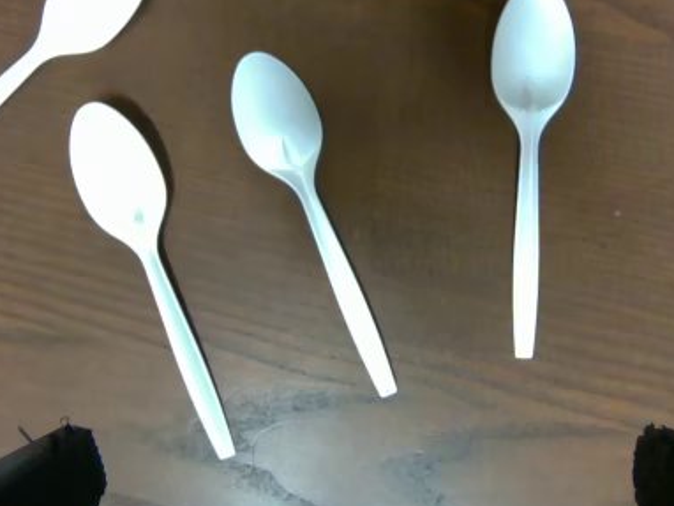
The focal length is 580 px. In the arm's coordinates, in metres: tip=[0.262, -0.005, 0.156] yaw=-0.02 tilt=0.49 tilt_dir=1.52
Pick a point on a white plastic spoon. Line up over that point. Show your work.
White plastic spoon: pixel (535, 37)
Spot straight below the gripper: (352, 344)
Offset right in the picture ≈ 0.079 m
Offset up in the picture ≈ 0.138 m
Picture right, in the arm's axes = (cos(yaw), sin(yaw)) = (cos(-0.02), sin(-0.02)) = (1.000, -0.020)
Picture up, in the arm's axes = (-sin(yaw), cos(yaw)) = (0.020, 1.000)
Move = offset right × picture right + offset up × picture up = 0.079 × (1.000, -0.020) + 0.138 × (0.020, 1.000) = (0.082, 0.136) m
Goal = tip + move = (0.262, -0.005) + (0.082, 0.136) = (0.344, 0.131) m
Length of the move = √(0.082² + 0.136²) = 0.159 m
Lined up already (within 0.02 m)? 0.159 ≥ 0.02, so no
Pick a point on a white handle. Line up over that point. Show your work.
White handle: pixel (182, 337)
Spot straight below the gripper: (352, 344)
Offset right in the picture ≈ -0.077 m
Offset up in the picture ≈ 0.002 m
Picture right, in the arm's axes = (cos(yaw), sin(yaw)) = (cos(-0.02), sin(-0.02)) = (1.000, -0.020)
Picture up, in the arm's axes = (-sin(yaw), cos(yaw)) = (0.020, 1.000)
Move = offset right × picture right + offset up × picture up = -0.077 × (1.000, -0.020) + 0.002 × (0.020, 1.000) = (-0.077, 0.004) m
Goal = tip + move = (0.262, -0.005) + (-0.077, 0.004) = (0.185, -0.001) m
Length of the move = √((-0.077)² + 0.004²) = 0.077 m
Lined up already (within 0.02 m)? 0.077 ≥ 0.02, so no
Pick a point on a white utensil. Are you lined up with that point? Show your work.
White utensil: pixel (272, 103)
Spot straight below the gripper: (352, 344)
Offset right in the picture ≈ -0.037 m
Offset up in the picture ≈ 0.109 m
Picture right, in the arm's axes = (cos(yaw), sin(yaw)) = (cos(-0.02), sin(-0.02)) = (1.000, -0.020)
Picture up, in the arm's axes = (-sin(yaw), cos(yaw)) = (0.020, 1.000)
Move = offset right × picture right + offset up × picture up = -0.037 × (1.000, -0.020) + 0.109 × (0.020, 1.000) = (-0.035, 0.110) m
Goal = tip + move = (0.262, -0.005) + (-0.035, 0.110) = (0.227, 0.105) m
Length of the move = √((-0.035)² + 0.110²) = 0.115 m
Lined up (within 0.02 m)? 0.115 ≥ 0.02, so no
